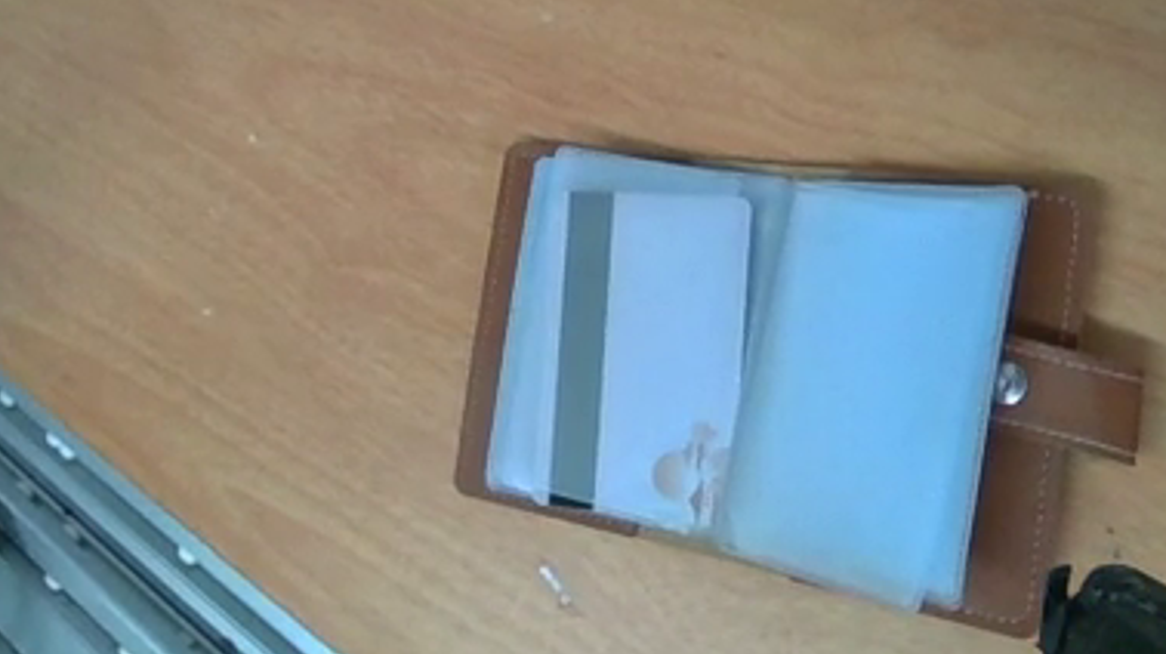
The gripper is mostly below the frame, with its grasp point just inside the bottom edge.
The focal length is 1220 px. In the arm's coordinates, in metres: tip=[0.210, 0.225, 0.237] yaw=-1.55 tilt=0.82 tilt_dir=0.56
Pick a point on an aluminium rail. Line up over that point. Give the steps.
Aluminium rail: pixel (115, 550)
Spot straight below the gripper: (928, 540)
Offset right in the image ≈ -0.275 m
Offset up in the image ≈ -0.010 m
Image right, in the arm's axes = (cos(yaw), sin(yaw)) = (cos(-1.55), sin(-1.55)) = (0.021, -1.000)
Image up, in the arm's axes = (-sin(yaw), cos(yaw)) = (1.000, 0.021)
Move = offset right · image right + offset up · image up = -0.275 · (0.021, -1.000) + (-0.010) · (1.000, 0.021) = (-0.016, 0.275) m
Goal = tip + move = (0.210, 0.225) + (-0.016, 0.275) = (0.194, 0.500) m
Length of the move = √((-0.016)² + 0.275²) = 0.275 m
Lined up before moving (within 0.02 m)? 0.275 ≥ 0.02, so no
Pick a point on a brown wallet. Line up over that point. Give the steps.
Brown wallet: pixel (1065, 396)
Spot straight below the gripper: (928, 540)
Offset right in the image ≈ 0.030 m
Offset up in the image ≈ 0.031 m
Image right, in the arm's axes = (cos(yaw), sin(yaw)) = (cos(-1.55), sin(-1.55)) = (0.021, -1.000)
Image up, in the arm's axes = (-sin(yaw), cos(yaw)) = (1.000, 0.021)
Move = offset right · image right + offset up · image up = 0.030 · (0.021, -1.000) + 0.031 · (1.000, 0.021) = (0.032, -0.029) m
Goal = tip + move = (0.210, 0.225) + (0.032, -0.029) = (0.242, 0.196) m
Length of the move = √(0.032² + (-0.029)²) = 0.043 m
Lined up before moving (within 0.02 m)? 0.043 ≥ 0.02, so no
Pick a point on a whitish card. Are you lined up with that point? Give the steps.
Whitish card: pixel (655, 350)
Spot straight below the gripper: (928, 540)
Offset right in the image ≈ -0.068 m
Offset up in the image ≈ 0.047 m
Image right, in the arm's axes = (cos(yaw), sin(yaw)) = (cos(-1.55), sin(-1.55)) = (0.021, -1.000)
Image up, in the arm's axes = (-sin(yaw), cos(yaw)) = (1.000, 0.021)
Move = offset right · image right + offset up · image up = -0.068 · (0.021, -1.000) + 0.047 · (1.000, 0.021) = (0.046, 0.069) m
Goal = tip + move = (0.210, 0.225) + (0.046, 0.069) = (0.256, 0.294) m
Length of the move = √(0.046² + 0.069²) = 0.083 m
Lined up (within 0.02 m)? 0.083 ≥ 0.02, so no
